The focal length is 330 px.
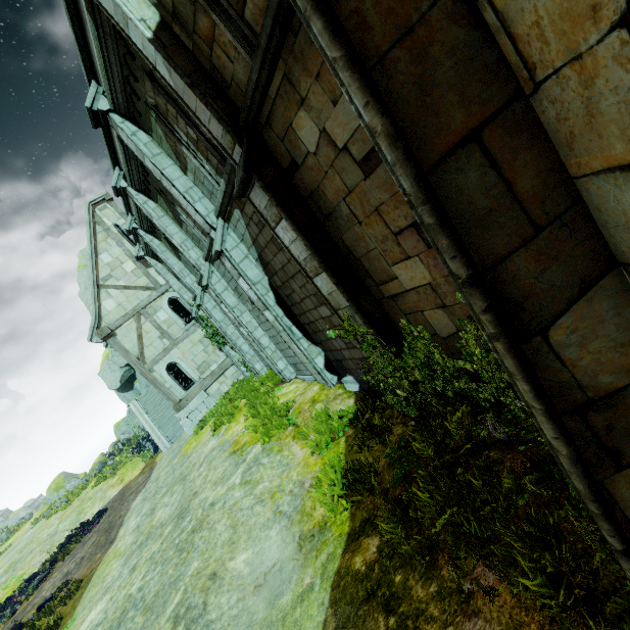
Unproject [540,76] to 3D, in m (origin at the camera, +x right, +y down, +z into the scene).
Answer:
(0.91, -0.97, 1.32)

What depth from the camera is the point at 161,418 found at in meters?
22.9

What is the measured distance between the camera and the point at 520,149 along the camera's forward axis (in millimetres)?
1522

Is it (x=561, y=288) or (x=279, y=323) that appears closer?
(x=561, y=288)

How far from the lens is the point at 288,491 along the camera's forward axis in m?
6.85

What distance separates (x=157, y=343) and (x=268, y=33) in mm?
17419

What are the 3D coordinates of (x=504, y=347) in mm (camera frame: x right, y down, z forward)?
(1008, 173, 1748)

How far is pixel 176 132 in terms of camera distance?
7354mm

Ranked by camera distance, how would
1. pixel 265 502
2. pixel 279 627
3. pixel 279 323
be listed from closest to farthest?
pixel 279 627 → pixel 265 502 → pixel 279 323

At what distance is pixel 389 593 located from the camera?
374 cm

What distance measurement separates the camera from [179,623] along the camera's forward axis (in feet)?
17.6

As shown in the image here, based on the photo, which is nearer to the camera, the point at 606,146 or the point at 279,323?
the point at 606,146

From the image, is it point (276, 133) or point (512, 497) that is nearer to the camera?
point (512, 497)

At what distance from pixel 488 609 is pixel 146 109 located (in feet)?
33.8

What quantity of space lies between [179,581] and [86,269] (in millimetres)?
36084

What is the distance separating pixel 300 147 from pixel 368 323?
9.91 ft

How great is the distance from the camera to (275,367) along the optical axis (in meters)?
12.4

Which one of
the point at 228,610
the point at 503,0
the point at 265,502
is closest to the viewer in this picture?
the point at 503,0

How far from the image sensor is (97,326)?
17311mm

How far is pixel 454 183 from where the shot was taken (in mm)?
1609

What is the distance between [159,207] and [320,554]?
11.6 meters

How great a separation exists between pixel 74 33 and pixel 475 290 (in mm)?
9905

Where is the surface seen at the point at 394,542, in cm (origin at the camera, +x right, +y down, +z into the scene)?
(93, 267, 387)
